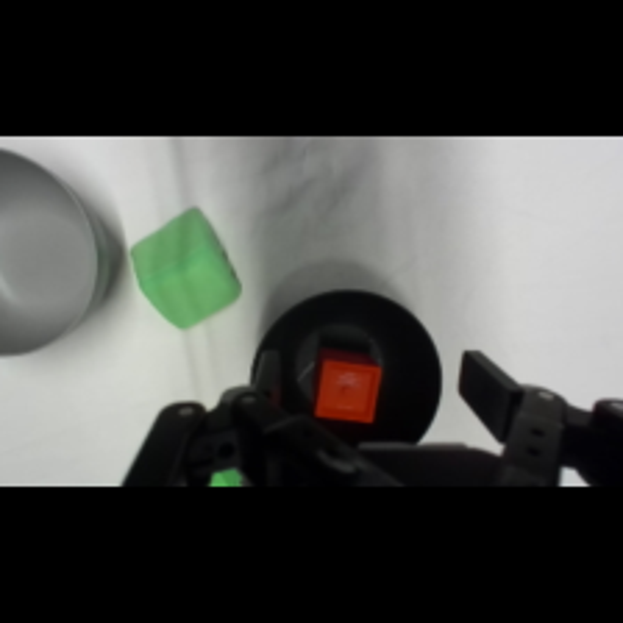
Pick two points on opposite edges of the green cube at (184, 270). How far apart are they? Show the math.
Physical size ≈ 9.5 cm
Opposite edges: (159, 230), (211, 313)
Size in pixels = √((211 − 159)² + (313 − 230)²) = 98 px
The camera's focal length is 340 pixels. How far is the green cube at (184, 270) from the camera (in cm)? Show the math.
Depth = focal length × physical size ÷ size in pixels = 340 × 9.5 ÷ 98 = 33.0 cm
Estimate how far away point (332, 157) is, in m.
0.34
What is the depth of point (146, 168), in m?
0.33
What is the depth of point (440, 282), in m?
0.36
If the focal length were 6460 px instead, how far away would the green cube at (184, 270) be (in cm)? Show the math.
Depth = focal length × physical size ÷ size in pixels = 6460 × 9.5 ÷ 98 = 626.2 cm
